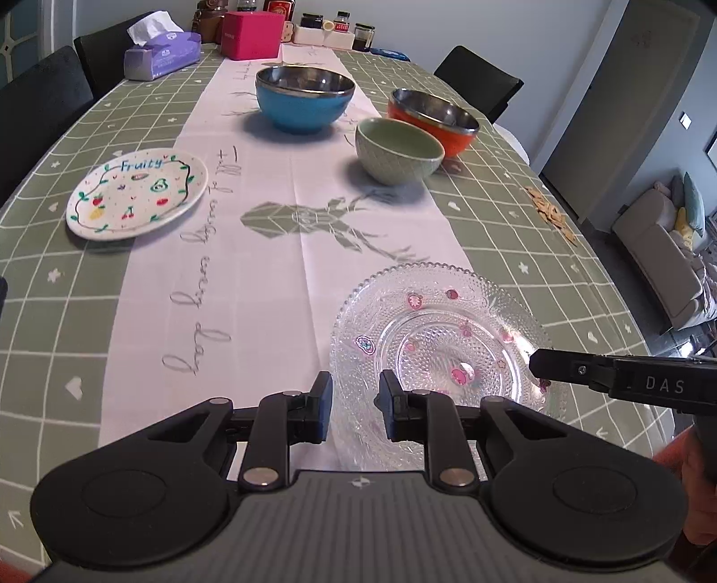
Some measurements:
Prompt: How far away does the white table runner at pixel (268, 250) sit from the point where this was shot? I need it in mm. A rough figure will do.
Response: 254

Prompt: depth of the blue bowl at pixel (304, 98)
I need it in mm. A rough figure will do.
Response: 325

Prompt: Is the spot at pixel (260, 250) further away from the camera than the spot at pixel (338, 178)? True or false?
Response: false

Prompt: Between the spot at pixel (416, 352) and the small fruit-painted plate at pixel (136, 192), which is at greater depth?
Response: small fruit-painted plate at pixel (136, 192)

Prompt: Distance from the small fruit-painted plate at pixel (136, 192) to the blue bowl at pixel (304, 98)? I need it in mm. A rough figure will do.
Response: 208

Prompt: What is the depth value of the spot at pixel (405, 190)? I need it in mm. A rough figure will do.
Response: 357

